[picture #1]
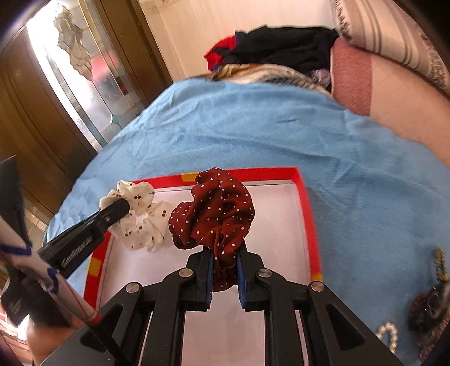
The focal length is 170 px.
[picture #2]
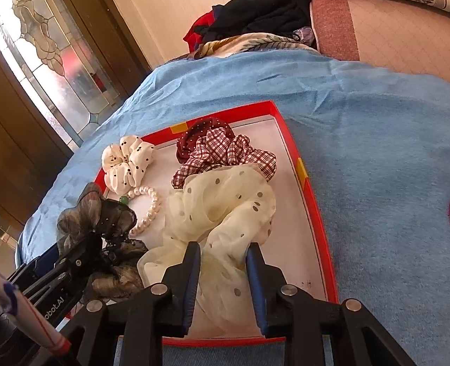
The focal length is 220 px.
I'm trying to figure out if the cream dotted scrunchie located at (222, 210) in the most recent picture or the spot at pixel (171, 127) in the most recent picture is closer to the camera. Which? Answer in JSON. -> {"answer": "cream dotted scrunchie located at (222, 210) in the most recent picture"}
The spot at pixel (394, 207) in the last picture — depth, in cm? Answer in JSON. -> {"answer_cm": 14.9}
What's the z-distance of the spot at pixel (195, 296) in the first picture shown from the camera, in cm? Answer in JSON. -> {"answer_cm": 6.7}
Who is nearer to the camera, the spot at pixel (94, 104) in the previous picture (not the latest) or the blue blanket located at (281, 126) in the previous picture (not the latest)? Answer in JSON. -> {"answer": "blue blanket located at (281, 126) in the previous picture (not the latest)"}
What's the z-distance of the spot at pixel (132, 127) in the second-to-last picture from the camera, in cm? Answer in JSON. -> {"answer_cm": 44.8}
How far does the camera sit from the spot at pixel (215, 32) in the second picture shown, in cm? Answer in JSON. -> {"answer_cm": 59.0}
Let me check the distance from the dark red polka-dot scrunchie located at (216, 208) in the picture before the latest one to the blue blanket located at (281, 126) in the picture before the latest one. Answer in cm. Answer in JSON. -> {"answer_cm": 24.4}
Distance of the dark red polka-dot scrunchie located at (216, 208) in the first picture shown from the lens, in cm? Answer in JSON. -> {"answer_cm": 11.4}
